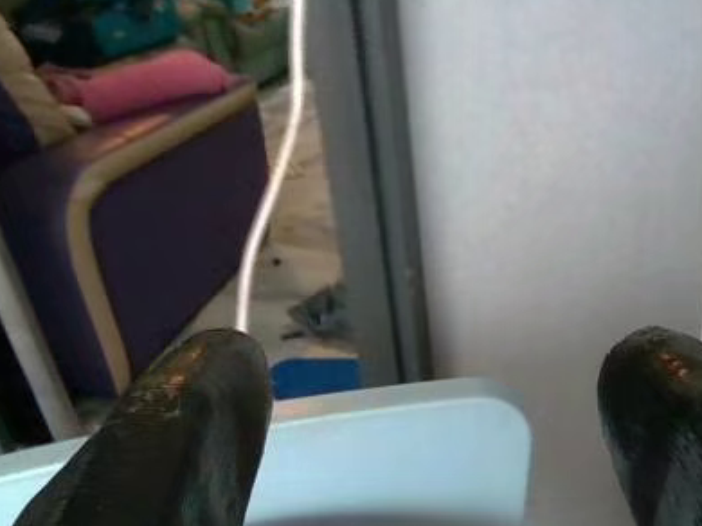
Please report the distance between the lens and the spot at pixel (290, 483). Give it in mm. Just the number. 414
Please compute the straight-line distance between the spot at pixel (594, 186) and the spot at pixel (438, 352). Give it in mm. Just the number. 254
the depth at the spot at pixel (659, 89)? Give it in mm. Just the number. 643
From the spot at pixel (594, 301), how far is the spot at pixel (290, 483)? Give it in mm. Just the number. 448
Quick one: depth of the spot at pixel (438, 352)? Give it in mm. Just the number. 822
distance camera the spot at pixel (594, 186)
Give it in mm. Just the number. 697
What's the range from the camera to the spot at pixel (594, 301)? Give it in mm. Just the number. 746
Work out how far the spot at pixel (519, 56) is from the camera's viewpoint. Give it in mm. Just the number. 668
